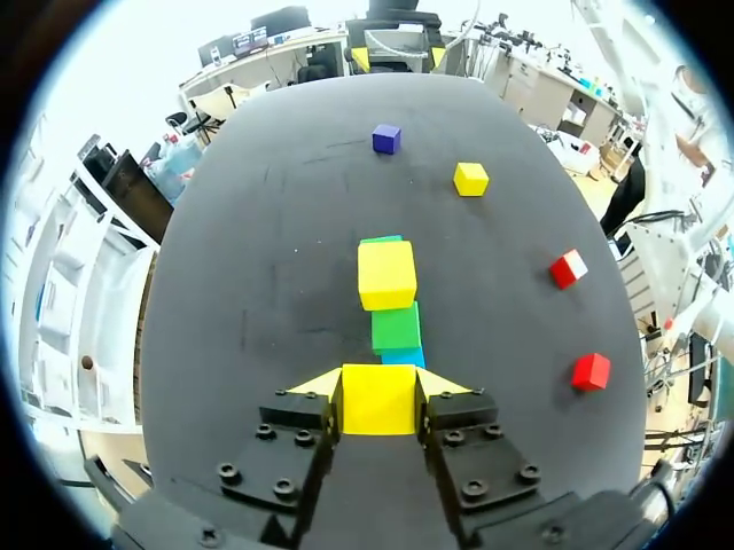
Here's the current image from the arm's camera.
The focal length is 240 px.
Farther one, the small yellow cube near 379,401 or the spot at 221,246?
spot at 221,246
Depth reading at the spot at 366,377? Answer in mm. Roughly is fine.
100
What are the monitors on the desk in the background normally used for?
Displaying a computer's output
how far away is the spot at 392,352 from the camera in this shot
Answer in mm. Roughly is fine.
150
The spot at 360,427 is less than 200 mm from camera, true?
Yes.
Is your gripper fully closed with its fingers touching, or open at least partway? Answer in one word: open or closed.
Open
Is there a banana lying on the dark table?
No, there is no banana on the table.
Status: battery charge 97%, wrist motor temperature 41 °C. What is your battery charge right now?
My battery charge is 97%.
